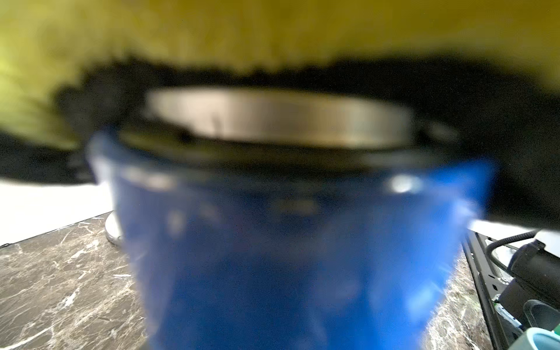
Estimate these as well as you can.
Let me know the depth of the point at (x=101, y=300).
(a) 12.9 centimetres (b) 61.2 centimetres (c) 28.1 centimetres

(c) 28.1 centimetres

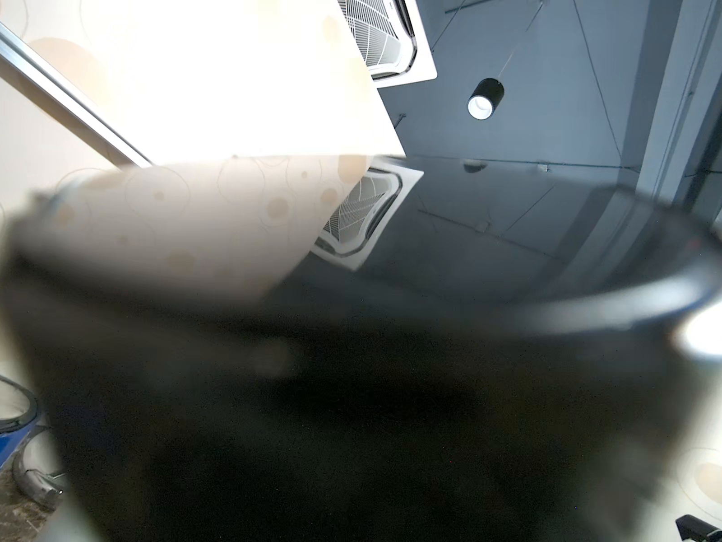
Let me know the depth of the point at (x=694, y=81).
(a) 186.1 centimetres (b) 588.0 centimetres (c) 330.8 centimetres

(a) 186.1 centimetres

